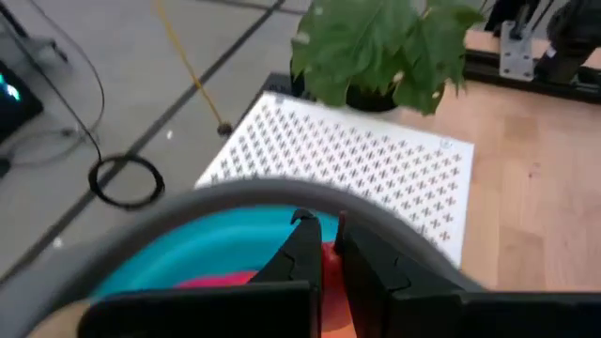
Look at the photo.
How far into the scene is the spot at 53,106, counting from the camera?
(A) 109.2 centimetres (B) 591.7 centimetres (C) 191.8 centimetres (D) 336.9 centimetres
C
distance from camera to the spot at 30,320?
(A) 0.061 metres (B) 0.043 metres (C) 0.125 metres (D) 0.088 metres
C
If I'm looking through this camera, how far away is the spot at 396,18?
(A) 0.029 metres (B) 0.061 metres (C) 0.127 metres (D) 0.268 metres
D
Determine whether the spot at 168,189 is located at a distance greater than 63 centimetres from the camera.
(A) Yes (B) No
A
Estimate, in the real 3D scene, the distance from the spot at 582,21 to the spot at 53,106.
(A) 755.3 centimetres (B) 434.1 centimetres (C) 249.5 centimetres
C
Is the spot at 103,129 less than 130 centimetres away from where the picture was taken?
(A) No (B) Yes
A
